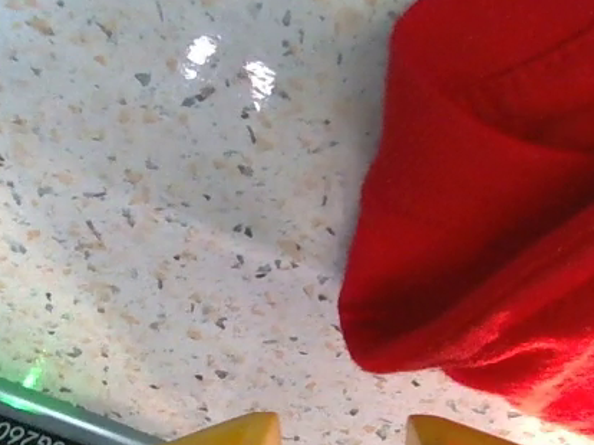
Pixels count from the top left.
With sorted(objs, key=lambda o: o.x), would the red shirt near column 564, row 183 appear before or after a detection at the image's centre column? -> After.
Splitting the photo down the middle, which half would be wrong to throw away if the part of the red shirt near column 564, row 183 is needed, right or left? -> Right.
